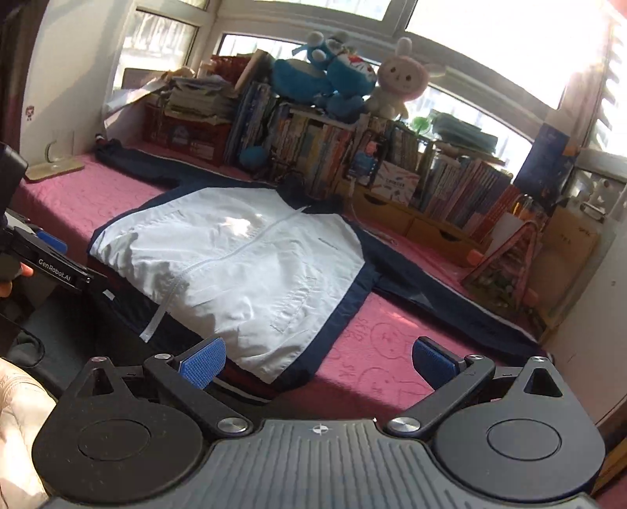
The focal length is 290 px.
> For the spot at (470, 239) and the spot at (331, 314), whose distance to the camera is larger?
Probably the spot at (470, 239).
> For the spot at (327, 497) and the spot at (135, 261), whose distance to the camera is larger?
Probably the spot at (135, 261).
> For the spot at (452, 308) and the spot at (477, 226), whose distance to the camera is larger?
Probably the spot at (477, 226).
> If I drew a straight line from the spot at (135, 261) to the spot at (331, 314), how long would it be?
My estimate is 28.4cm.
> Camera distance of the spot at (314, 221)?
The spot at (314, 221) sits about 69.0cm away.
